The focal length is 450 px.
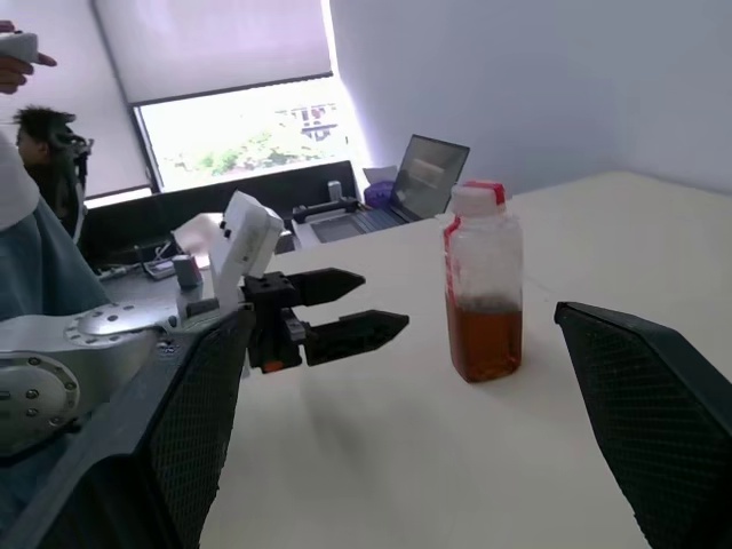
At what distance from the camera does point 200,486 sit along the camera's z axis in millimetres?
71

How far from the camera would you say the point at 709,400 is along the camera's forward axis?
0.201 ft

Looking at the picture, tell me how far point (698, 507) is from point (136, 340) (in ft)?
0.833

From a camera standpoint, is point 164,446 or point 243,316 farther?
point 243,316

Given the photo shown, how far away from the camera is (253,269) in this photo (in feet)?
0.946

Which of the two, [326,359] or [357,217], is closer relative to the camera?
[326,359]

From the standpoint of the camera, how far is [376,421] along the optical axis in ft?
1.141

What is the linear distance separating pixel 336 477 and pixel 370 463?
2.4cm

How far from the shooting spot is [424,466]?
304mm

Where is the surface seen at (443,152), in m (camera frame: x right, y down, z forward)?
(0.168, -0.256, 0.925)

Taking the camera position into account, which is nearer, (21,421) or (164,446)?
(164,446)

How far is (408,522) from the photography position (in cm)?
26.8

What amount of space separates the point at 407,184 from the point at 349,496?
0.823 meters

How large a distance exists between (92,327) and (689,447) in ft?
0.912

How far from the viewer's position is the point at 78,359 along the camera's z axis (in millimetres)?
236

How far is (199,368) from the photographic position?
73mm

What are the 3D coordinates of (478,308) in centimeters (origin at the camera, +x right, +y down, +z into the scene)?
(9.1, 2.4, 35.0)

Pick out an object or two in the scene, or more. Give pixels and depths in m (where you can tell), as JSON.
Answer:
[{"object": "person", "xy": [21, 174]}, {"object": "bottle", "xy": [485, 299], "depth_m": 0.347}, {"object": "laptop", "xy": [428, 172]}]
